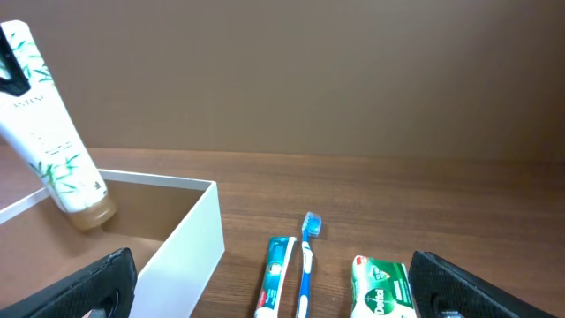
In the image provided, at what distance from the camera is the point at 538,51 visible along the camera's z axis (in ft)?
1.624

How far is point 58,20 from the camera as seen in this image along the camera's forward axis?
0.556 m

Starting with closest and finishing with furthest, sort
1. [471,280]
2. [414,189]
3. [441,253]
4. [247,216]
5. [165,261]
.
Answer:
[471,280] → [165,261] → [441,253] → [247,216] → [414,189]

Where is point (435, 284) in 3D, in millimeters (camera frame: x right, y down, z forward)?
(44, 36, 81)

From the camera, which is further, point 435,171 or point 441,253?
point 435,171

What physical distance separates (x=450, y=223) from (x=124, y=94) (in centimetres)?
66.0

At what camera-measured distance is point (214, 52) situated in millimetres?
553

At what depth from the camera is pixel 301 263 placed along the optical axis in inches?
13.48

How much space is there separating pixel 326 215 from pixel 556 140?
511mm

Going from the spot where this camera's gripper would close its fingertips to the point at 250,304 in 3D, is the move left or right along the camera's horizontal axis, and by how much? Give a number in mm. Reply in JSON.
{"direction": "left", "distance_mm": 30}

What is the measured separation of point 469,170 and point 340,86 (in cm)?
30.3

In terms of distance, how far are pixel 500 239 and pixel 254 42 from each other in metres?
0.498

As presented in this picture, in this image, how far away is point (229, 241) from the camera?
0.382 meters

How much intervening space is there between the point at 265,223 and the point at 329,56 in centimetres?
33.0

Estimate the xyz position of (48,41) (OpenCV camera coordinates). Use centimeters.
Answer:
(-47.3, -23.6, 57.8)

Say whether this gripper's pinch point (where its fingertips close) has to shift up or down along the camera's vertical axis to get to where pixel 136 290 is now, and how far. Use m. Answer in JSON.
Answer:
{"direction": "down", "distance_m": 0.054}

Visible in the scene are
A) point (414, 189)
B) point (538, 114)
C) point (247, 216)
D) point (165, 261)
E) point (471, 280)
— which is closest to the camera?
point (471, 280)

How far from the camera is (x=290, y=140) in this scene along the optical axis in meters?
0.623

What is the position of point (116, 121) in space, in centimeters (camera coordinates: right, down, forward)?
(-37.1, -8.3, 64.8)

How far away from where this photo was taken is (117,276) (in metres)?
0.083

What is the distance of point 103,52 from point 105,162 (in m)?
0.226

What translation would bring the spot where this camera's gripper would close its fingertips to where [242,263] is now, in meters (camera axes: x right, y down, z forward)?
(-0.045, 0.093, 0.251)

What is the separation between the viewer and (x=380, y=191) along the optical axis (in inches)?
19.40

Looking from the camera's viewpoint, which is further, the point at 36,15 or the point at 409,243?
the point at 36,15

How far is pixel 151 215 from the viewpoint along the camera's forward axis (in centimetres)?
36.3

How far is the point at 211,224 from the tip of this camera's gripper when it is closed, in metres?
0.237
